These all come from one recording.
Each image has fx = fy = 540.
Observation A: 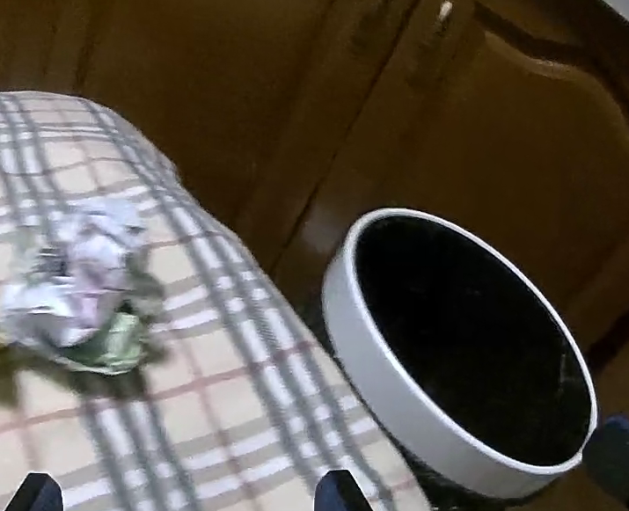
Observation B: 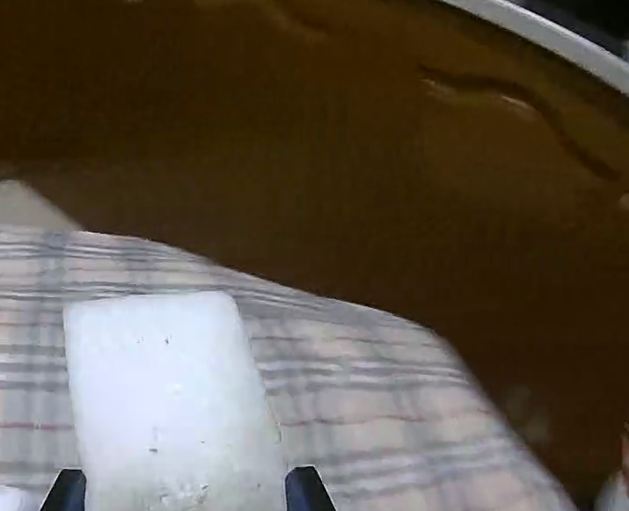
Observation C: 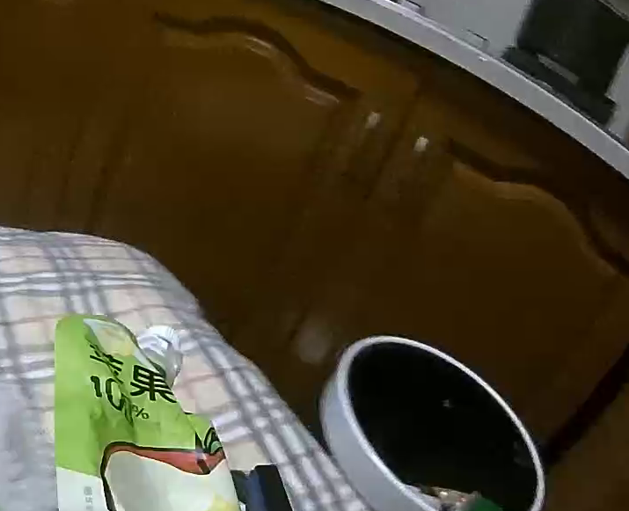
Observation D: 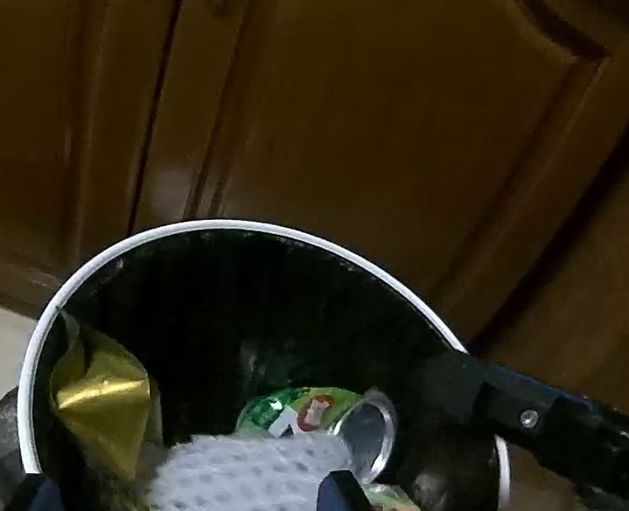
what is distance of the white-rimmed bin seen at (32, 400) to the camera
15.4 cm
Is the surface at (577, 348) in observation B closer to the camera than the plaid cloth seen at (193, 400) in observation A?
no
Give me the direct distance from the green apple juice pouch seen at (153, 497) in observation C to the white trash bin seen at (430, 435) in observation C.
44.4 cm
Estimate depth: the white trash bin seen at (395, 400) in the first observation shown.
25.2 cm
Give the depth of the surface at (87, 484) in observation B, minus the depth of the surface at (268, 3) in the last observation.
-35.8 cm
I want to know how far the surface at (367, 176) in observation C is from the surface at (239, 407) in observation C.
47.1 cm
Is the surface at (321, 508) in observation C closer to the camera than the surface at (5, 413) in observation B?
no
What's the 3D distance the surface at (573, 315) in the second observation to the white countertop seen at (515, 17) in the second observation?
39.8 cm
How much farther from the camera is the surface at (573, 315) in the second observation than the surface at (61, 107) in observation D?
17.8 cm
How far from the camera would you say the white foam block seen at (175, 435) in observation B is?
11.5 cm
